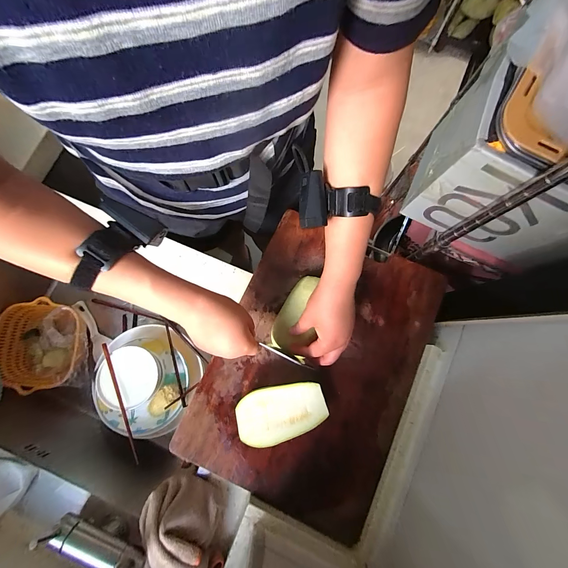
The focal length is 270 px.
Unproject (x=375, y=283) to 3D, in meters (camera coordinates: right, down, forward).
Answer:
(0.183, -0.001, 0.546)

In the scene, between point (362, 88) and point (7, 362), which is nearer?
point (362, 88)

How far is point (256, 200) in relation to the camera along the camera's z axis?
39.9 centimetres

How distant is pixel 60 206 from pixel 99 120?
0.134 metres

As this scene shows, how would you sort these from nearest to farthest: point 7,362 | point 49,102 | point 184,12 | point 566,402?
point 184,12 → point 49,102 → point 566,402 → point 7,362

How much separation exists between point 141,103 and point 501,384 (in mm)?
556

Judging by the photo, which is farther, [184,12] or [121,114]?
[121,114]

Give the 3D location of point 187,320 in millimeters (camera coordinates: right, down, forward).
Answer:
(-122, 46, 346)

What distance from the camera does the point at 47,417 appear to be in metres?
0.660

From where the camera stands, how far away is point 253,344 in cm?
38.5

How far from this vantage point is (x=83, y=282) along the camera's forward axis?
0.296 meters

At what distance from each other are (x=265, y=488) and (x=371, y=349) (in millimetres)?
297

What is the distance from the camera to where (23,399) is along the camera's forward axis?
637 millimetres

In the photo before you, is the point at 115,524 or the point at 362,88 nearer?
the point at 362,88

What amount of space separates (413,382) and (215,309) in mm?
382

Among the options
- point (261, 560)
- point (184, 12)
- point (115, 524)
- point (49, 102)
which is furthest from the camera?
point (115, 524)

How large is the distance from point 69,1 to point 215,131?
121mm

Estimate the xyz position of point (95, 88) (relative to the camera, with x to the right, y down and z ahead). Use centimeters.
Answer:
(-12.6, -13.1, 18.4)

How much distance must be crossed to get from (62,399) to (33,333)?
0.614ft

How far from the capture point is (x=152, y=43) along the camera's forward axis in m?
0.173

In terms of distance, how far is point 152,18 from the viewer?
161mm

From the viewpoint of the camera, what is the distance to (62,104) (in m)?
0.192

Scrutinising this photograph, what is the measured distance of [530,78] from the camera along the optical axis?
278mm
